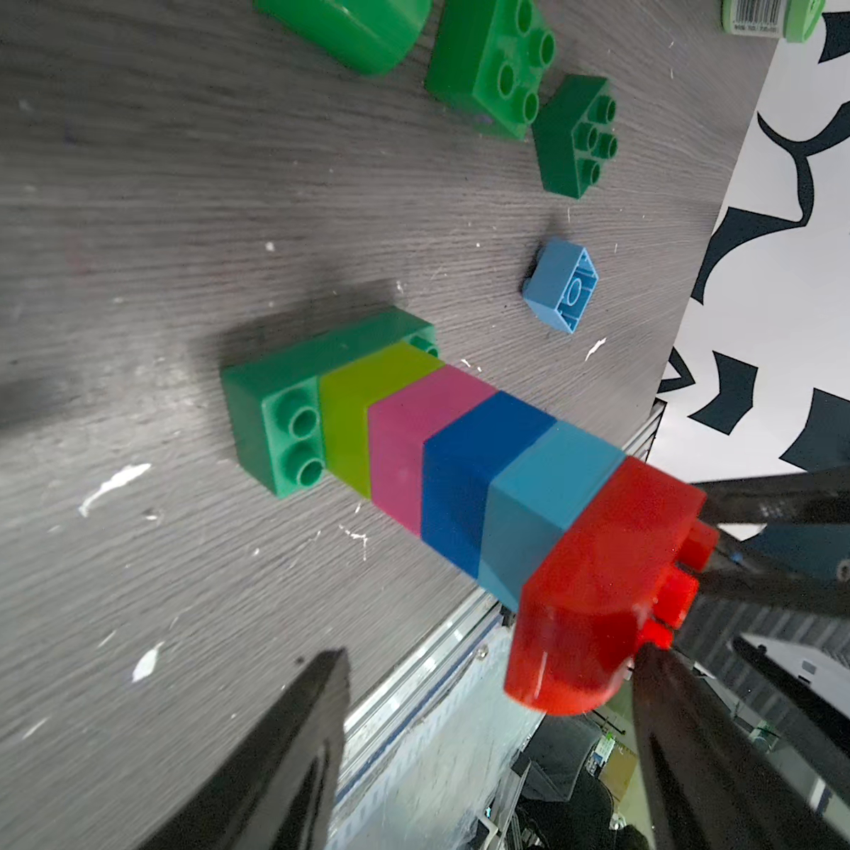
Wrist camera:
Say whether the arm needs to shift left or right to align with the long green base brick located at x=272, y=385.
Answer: Left
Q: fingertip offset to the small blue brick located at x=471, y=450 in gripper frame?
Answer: Left by 0.003 metres, up by 0.033 metres, forward by 0.028 metres
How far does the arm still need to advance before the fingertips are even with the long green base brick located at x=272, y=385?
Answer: 0.048 metres
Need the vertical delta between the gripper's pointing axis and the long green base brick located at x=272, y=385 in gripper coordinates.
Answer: Up by 0.039 metres
